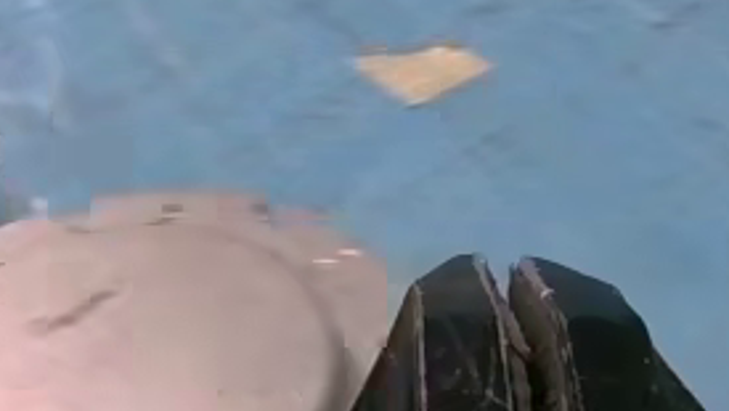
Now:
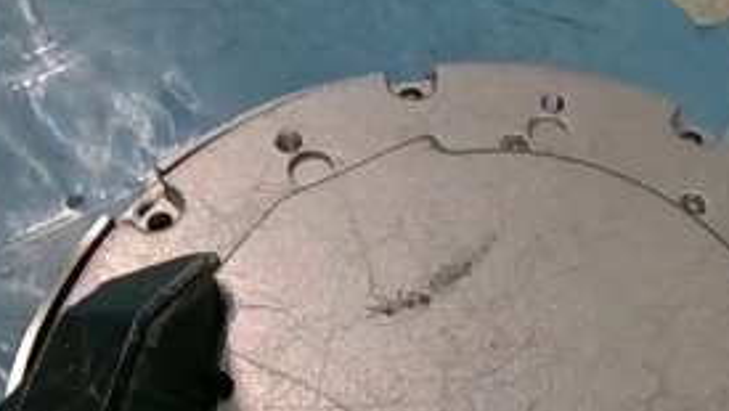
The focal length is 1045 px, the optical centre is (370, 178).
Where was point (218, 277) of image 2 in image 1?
moved
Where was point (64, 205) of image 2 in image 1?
out of view
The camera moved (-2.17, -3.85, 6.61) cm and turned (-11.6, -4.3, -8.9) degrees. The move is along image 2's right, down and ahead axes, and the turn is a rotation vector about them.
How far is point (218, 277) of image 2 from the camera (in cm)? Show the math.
Same point in image 1: it moved, so can't triangulate
Depth ~ 10.2 cm
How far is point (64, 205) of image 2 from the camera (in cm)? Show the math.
Same point in image 1: out of view, so can't triangulate
Depth ~ 16.2 cm
